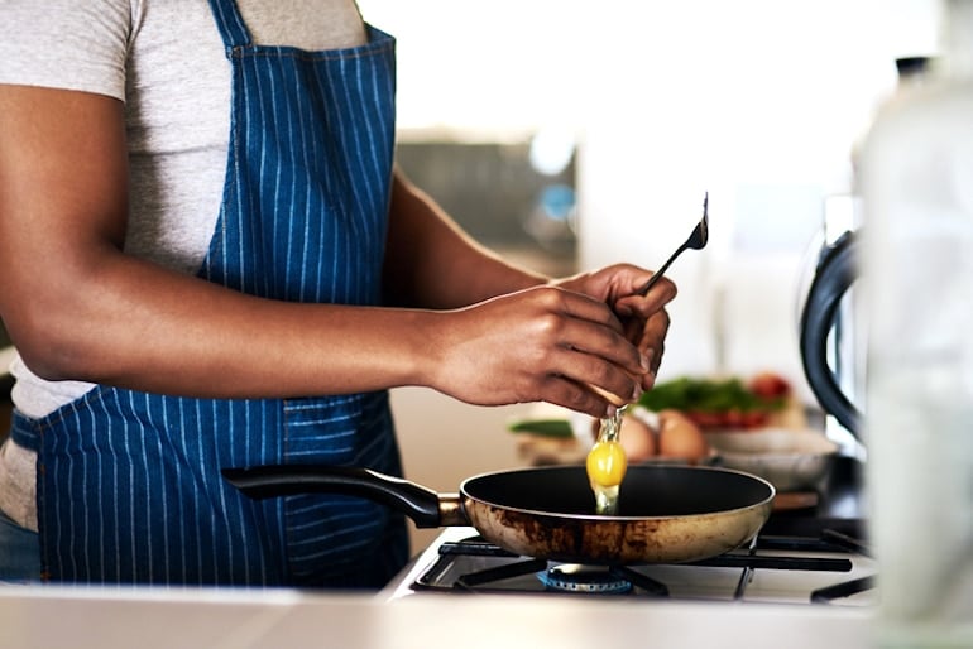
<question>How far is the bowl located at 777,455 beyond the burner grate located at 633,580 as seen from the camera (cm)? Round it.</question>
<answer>Around 49 centimetres</answer>
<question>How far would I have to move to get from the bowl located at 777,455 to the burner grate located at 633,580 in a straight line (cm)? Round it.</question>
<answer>Around 53 centimetres</answer>
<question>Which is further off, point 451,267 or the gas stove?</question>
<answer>Point 451,267</answer>
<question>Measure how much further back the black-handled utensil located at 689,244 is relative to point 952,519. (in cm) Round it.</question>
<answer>Around 64 centimetres</answer>
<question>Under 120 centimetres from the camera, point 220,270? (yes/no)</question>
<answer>No</answer>
